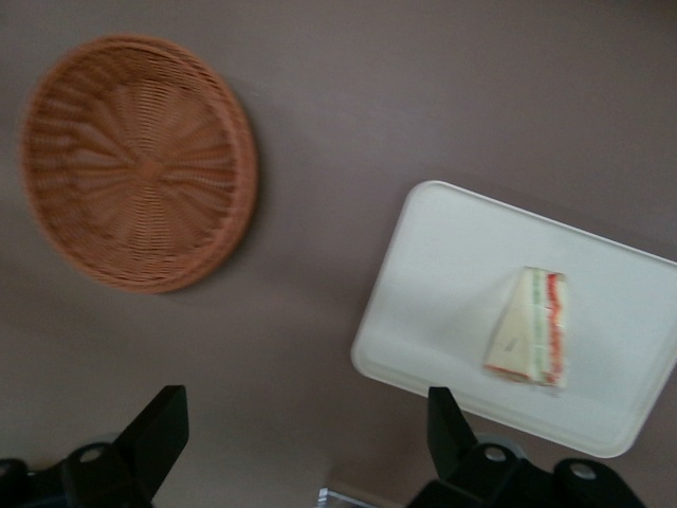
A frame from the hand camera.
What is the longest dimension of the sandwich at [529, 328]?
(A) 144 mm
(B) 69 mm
A
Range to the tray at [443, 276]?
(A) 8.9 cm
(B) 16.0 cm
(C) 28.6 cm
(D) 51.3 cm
D
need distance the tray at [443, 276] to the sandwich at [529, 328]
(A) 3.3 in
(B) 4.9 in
B
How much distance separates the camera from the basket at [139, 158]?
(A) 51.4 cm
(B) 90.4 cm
A
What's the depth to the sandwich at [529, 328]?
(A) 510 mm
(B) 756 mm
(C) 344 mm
A
